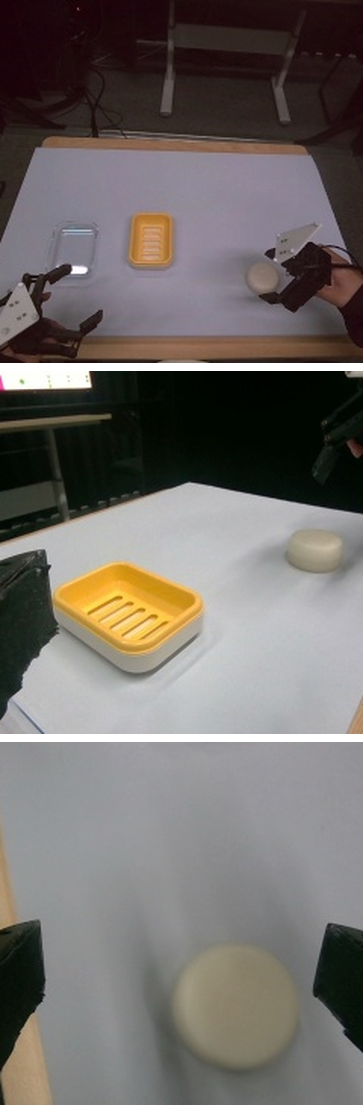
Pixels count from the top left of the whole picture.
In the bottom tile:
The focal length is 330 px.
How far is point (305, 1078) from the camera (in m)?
0.192
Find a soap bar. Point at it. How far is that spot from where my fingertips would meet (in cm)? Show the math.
Where the fingertips would meet: at (172, 942), depth ≈ 11.2 cm
Soap bar: at (235, 1005), depth ≈ 16.3 cm
Forward = object depth - fingertip depth = 16.3 - 11.2 = 5.1 cm
Right of the fingertips ≈ 3.5 cm
Down from the fingertips ≈ 3.5 cm
Total distance = √(forward² + right² + down²) = √(5.1² + 3.5² + 3.5²) = 7.1 cm
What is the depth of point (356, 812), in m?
0.234
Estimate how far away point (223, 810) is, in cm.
23.2
